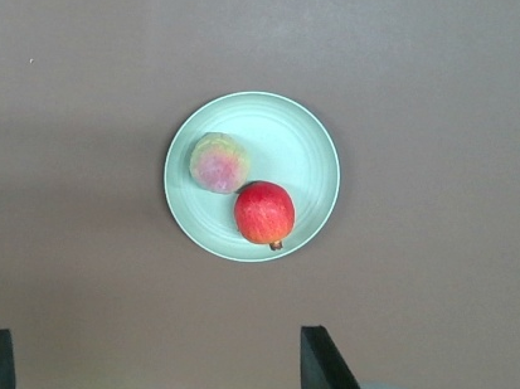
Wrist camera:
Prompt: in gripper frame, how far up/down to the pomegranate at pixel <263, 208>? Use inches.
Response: 2.0 in down

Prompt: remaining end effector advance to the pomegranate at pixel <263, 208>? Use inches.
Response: about 16.9 in

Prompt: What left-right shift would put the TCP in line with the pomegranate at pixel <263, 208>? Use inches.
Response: 4.2 in right

